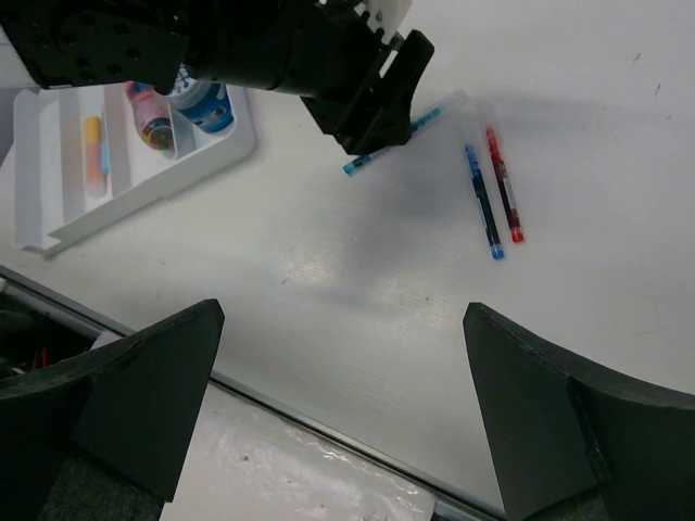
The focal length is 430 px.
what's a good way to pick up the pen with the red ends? grip it gently around the middle, across its width, so it doesn't roll or tip.
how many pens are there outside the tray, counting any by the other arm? three pens
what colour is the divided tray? white
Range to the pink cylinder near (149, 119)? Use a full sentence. The pink cylinder near (149, 119) appears at a camera distance of 19.4 inches.
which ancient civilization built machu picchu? the inca built it in the 15th century.
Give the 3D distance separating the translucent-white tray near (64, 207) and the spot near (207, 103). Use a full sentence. distance from the translucent-white tray near (64, 207) to the spot near (207, 103) is roughly 9.3 inches
